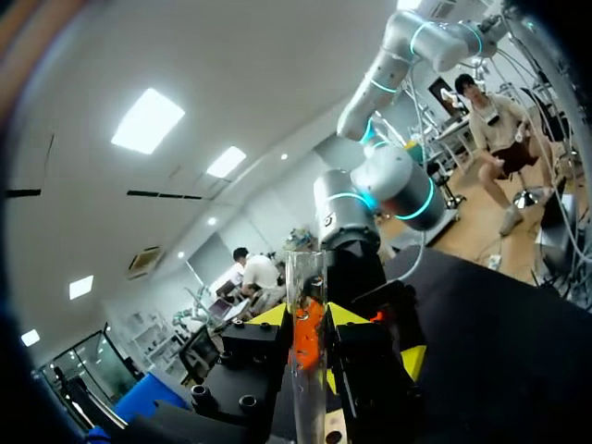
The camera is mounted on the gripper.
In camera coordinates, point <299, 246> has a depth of 404.3 centimeters.
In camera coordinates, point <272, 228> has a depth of 532.1 centimeters.
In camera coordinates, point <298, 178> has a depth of 524.8 centimeters.
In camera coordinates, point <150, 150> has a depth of 137.2 centimeters.
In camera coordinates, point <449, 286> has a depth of 33.2 centimeters.
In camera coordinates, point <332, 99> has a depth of 333.6 centimeters.
